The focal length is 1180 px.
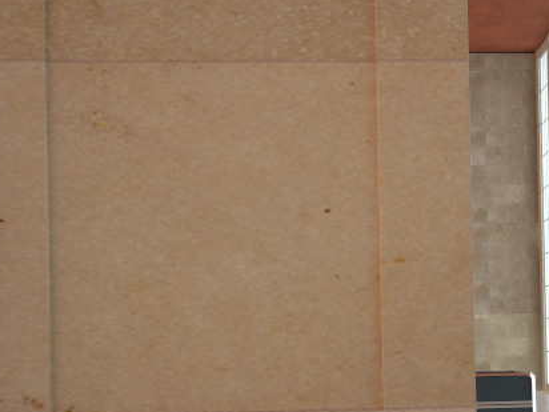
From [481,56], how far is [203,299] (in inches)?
2221

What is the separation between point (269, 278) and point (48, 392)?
1.43m

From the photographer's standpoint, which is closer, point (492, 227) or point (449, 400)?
point (449, 400)

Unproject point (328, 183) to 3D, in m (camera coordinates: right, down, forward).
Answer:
(0.32, -0.13, 7.07)

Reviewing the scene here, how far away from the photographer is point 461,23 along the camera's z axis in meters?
7.13

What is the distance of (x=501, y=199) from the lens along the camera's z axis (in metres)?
61.0

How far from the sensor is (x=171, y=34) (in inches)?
284

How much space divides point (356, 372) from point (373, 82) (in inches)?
68.2

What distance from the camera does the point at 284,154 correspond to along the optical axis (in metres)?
7.10

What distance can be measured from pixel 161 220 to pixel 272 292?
77 cm

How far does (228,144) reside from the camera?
7119mm

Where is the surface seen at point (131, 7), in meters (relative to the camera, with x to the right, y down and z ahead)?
(-0.82, -1.15, 7.24)

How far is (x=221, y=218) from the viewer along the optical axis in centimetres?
707

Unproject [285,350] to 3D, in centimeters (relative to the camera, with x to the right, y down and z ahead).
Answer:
(6, 85, 696)

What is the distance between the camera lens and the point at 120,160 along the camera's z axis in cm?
713

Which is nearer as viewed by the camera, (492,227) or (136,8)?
(136,8)

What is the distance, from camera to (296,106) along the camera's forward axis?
7.13 metres

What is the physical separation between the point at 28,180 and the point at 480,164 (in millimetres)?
55585

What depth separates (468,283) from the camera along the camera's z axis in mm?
6934

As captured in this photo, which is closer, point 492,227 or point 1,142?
point 1,142

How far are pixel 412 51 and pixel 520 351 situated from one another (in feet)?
180
